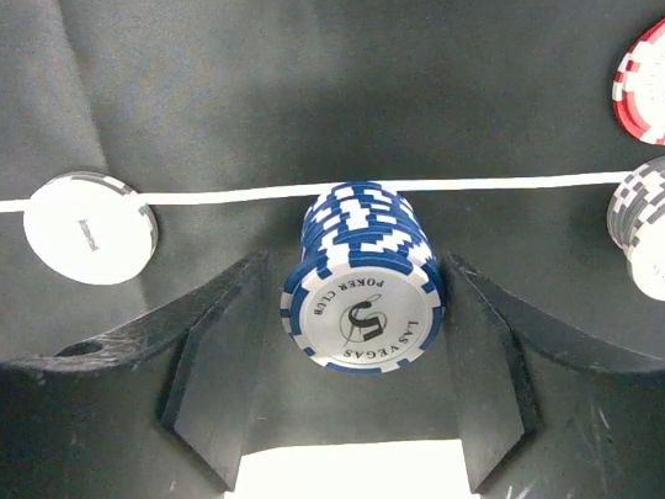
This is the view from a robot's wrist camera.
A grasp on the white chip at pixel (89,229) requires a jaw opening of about 0.039 m.
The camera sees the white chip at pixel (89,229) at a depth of 0.155 m.
